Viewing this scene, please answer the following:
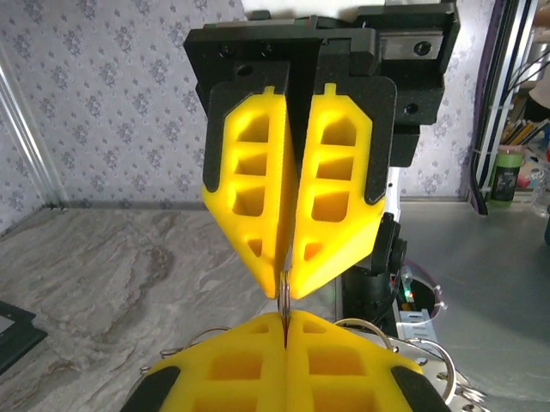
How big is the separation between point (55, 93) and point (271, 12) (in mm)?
811

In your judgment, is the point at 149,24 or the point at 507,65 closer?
the point at 507,65

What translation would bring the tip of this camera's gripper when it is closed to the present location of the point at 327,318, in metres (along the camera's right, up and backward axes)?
(0.068, -0.124, -0.384)

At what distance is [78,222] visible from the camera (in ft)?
2.46

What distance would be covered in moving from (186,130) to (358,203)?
0.72 metres

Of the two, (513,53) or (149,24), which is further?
(149,24)

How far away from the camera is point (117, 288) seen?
1.822ft

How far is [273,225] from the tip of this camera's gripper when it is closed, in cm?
3.1

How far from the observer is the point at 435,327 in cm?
45.2

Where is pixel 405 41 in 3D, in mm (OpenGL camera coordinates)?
(45, 59, -119)

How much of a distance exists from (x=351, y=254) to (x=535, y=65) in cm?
67.4

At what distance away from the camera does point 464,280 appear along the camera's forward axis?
1.714 feet

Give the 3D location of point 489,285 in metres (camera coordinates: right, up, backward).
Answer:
(0.320, -0.120, -0.508)

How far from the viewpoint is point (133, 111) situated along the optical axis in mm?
751

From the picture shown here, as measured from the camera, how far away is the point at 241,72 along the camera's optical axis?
12.1cm

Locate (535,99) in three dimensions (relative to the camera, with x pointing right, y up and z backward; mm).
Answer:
(467, 195, -607)

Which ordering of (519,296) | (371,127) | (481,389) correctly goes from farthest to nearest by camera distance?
(519,296) → (481,389) → (371,127)

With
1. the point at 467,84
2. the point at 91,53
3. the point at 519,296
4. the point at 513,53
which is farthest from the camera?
the point at 91,53

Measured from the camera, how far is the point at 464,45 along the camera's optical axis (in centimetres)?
59.6

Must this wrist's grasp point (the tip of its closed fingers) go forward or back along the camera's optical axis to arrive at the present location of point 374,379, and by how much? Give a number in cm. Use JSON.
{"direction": "back", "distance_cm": 3.4}

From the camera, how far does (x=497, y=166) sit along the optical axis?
66.7 cm

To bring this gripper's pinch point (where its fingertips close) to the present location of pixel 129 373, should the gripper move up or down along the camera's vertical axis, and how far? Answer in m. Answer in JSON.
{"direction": "down", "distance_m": 0.175}

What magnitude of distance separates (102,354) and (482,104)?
29.49 inches

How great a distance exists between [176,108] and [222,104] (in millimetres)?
681

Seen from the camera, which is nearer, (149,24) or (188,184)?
(149,24)

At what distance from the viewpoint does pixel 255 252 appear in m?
0.10

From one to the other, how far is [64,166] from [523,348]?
99.3 centimetres
